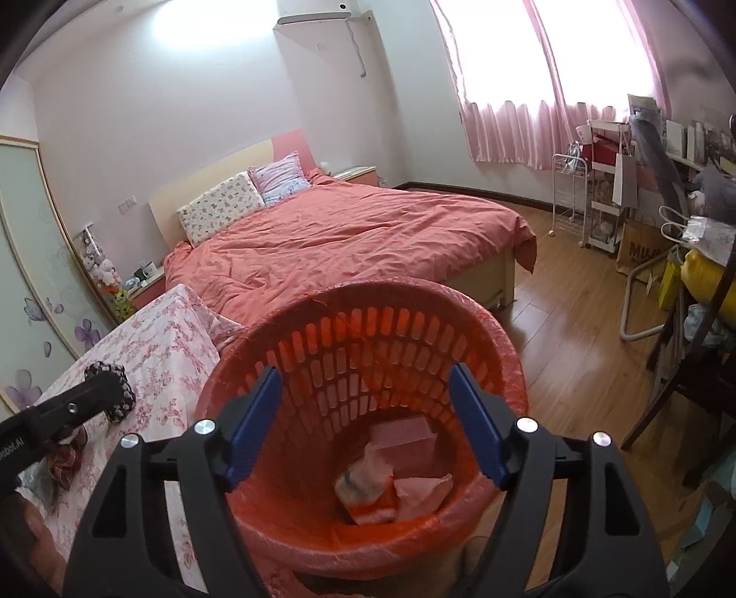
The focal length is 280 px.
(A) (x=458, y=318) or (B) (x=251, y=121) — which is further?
(B) (x=251, y=121)

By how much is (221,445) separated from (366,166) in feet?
10.15

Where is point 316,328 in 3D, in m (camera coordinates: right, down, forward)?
(-0.059, 0.033, 0.331)

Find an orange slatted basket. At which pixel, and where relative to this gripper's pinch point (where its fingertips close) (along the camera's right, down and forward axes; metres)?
(368,322), offset (0.001, -0.011, 0.202)

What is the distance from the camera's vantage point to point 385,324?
12.89 inches

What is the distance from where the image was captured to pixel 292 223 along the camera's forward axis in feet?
5.04

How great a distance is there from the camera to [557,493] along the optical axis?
0.54 metres

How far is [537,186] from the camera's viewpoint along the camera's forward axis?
1867mm

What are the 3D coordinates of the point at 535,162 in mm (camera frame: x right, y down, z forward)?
(1272, -1043, 1662)

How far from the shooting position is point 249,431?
0.261 feet

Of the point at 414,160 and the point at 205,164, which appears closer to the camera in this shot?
the point at 205,164

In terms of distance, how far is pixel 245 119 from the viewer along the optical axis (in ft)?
6.44

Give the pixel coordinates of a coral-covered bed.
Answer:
[350, 239]

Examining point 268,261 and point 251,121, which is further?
point 251,121

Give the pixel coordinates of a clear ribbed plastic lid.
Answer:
(405, 435)

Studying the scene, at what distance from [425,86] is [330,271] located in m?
2.44

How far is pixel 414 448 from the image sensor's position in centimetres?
34.6

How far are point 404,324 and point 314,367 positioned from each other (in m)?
0.13

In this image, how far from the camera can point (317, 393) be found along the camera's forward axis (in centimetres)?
36.3

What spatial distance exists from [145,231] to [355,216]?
1.94 m
